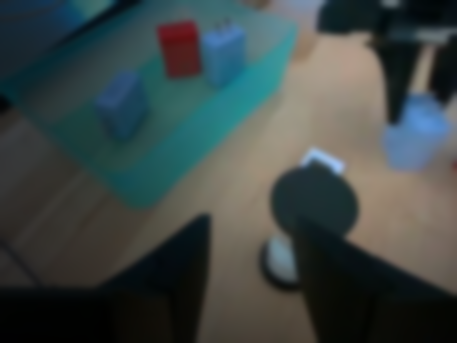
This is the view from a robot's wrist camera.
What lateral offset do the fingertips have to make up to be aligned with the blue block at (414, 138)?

Measured left/right from the fingertips, the blue block at (414, 138) sits 15.6 cm right.

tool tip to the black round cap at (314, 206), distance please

The black round cap at (314, 206) is located 6.4 cm from the end effector's fingertips.

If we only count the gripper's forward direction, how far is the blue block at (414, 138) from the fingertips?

The remaining forward travel before the fingers are even with the blue block at (414, 138) is 16.3 cm.

